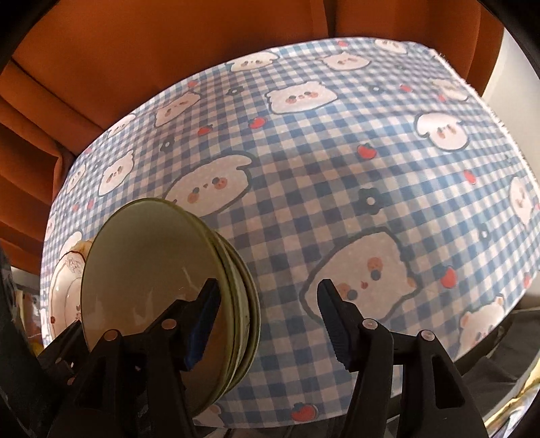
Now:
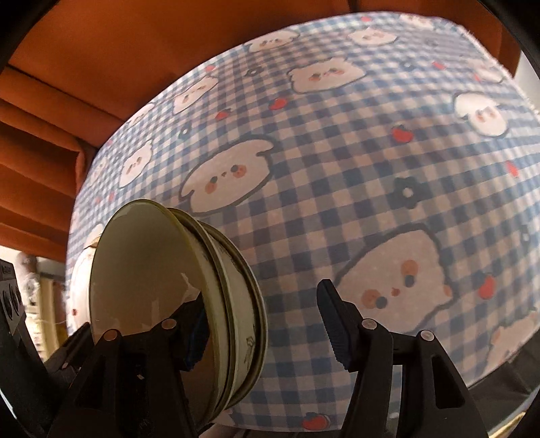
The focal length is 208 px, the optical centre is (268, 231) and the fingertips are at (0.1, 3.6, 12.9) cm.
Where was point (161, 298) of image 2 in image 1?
[156, 299]
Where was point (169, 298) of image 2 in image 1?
[164, 299]
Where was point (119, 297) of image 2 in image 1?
[112, 295]
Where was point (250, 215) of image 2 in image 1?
[231, 222]
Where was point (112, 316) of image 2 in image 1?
[103, 316]
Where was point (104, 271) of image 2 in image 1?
[98, 270]
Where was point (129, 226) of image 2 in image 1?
[130, 225]
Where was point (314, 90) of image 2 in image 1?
[289, 111]
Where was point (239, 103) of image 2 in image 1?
[220, 120]
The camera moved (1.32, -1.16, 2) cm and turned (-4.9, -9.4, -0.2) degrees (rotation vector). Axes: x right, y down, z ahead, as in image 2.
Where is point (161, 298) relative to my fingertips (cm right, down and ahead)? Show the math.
In image 1: (156, 299)
Lens distortion: too large to triangulate
Estimated depth ~ 13.7 cm
Right of the camera ~ -8.1 cm
Down from the camera ~ 5.1 cm
From the fingertips = (right, down, depth) - fingertips = (-8.1, 5.1, 13.7) - (0.1, 3.6, 12.9) = (-8.2, 1.5, 0.8) cm
Is that point where the fingertips would close? no
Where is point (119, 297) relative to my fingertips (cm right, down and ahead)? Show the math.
In image 1: (112, 295)
Lens distortion: large, but it mostly cancels out here
Corrected for the turn = (112, 295) rotated by (4.9, 9.4, 0.2) degrees = (162, 270)
Shift in x = 162 - 119 = 43 px
Pixels from centre = 162 - 268 = -106 px
Depth = (focal length * move right - pixels from centre * move ahead) / shift = (208 * 1.32 - (-106) * 2) / 43 = (274.56 - (-212)) / 43 = 486.56 / 43 = 11.3 cm
Right of the camera ~ -10.4 cm
Down from the camera ~ 4.6 cm
From the fingertips = (right, down, depth) - fingertips = (-10.4, 4.6, 11.3) - (0.1, 3.6, 12.9) = (-10.5, 1.0, -1.6) cm
Is that point where the fingertips would close? no
